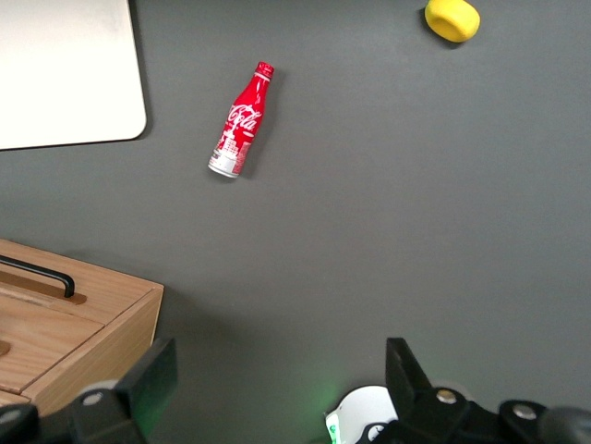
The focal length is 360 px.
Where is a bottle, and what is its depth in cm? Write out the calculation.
Position in the image: (241, 122)
Edges: (221, 174), (267, 64)
Size in the image = sqrt((267 - 221)^2 + (174 - 64)^2) = 119 px
Actual size ≈ 18.8 cm
Distance from the camera = focal length * actual size / size in the image = 360 * 18.8 / 119 = 56.9 cm
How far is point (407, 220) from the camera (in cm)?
63.3
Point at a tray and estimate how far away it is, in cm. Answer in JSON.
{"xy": [69, 68], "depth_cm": 59.7}
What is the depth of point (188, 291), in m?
0.669
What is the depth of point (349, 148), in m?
0.612
